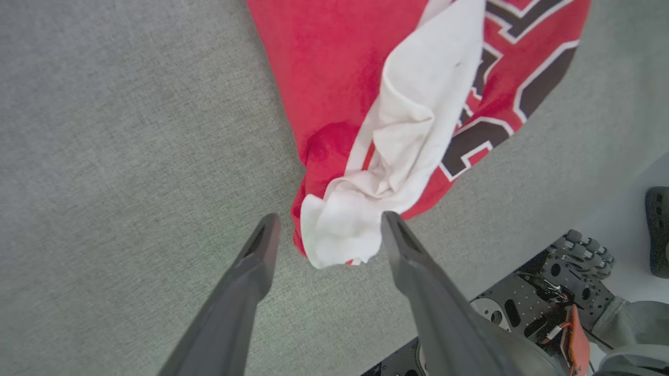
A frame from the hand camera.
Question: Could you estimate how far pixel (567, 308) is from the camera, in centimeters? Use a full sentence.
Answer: From the lens, pixel (567, 308) is about 43.8 centimeters away.

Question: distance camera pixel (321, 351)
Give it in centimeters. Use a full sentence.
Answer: The camera is separated from pixel (321, 351) by 18.0 centimeters.

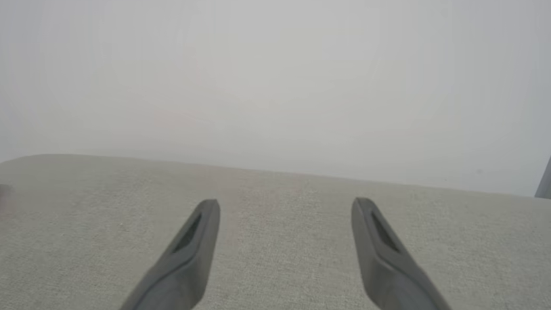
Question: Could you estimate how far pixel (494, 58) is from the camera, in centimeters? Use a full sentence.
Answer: From the lens, pixel (494, 58) is about 50.2 centimeters away.

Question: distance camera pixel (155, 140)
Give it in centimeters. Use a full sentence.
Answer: The camera is separated from pixel (155, 140) by 69.7 centimeters.

